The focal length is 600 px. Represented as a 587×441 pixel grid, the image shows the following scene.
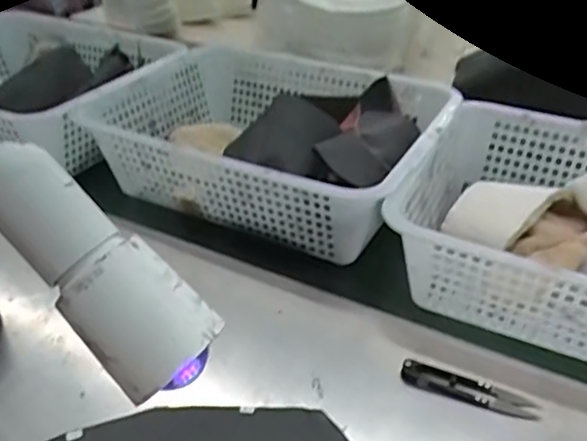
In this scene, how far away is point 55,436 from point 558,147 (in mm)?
609

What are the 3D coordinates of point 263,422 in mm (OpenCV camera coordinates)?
(-22, 147, 437)

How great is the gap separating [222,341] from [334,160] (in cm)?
22.2

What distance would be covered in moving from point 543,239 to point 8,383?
0.52 meters

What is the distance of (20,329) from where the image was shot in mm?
521

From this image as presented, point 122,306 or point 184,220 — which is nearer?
point 122,306

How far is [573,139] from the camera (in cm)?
69.9

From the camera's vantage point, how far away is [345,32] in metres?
0.95

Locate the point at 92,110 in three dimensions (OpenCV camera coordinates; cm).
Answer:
(-23.5, -12.8, 70.1)

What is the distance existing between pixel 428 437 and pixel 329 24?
698mm

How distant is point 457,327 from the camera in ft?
1.97

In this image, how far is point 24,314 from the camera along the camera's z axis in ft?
1.76

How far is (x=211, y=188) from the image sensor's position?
2.087ft

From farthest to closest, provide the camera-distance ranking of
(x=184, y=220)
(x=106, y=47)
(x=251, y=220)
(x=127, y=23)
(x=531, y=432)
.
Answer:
1. (x=127, y=23)
2. (x=106, y=47)
3. (x=184, y=220)
4. (x=251, y=220)
5. (x=531, y=432)

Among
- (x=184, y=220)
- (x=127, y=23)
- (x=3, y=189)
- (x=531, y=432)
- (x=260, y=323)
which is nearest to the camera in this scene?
(x=3, y=189)

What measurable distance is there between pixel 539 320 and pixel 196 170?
37.2 cm

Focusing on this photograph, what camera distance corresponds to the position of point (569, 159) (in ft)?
2.33

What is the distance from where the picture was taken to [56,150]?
69.7 cm

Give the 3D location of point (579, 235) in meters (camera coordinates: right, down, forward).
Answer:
(0.292, 0.015, 0.612)

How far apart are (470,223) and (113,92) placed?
45.0 cm

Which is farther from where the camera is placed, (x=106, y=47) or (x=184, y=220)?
(x=106, y=47)

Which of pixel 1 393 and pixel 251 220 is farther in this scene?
pixel 251 220

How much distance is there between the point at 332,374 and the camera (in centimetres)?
47.7
